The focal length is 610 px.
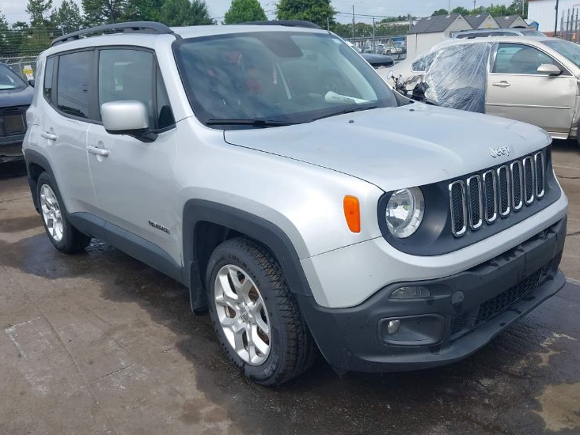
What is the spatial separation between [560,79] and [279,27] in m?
5.99

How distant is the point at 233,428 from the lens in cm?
302

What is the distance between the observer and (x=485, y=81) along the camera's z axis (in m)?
9.54

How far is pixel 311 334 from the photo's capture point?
2992 mm

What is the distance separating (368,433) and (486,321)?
0.80 m

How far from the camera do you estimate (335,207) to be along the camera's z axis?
2663 mm

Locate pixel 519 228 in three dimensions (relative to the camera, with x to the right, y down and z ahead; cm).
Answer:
(116, 5, 308)

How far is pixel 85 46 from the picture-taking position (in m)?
4.68

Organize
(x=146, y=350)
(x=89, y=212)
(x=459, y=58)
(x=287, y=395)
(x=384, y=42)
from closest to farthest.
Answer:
(x=287, y=395) → (x=146, y=350) → (x=89, y=212) → (x=459, y=58) → (x=384, y=42)

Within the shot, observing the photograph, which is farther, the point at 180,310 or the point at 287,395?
the point at 180,310

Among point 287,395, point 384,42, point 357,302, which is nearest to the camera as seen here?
point 357,302

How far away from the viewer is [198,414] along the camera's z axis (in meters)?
3.15

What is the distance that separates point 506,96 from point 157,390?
25.2 ft

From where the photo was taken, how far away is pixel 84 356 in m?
3.83

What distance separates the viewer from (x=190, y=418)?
123 inches

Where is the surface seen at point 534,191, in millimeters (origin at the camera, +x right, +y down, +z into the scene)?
(1353, -146, 3366)

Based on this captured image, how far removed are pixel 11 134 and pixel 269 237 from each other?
7708 mm

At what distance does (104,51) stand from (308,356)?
269 cm

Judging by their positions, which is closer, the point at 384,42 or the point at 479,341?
the point at 479,341

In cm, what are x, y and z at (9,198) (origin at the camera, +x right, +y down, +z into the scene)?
(-384, -25, 837)

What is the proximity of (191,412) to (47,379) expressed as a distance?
1.01m

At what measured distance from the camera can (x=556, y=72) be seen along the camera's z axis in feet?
28.7
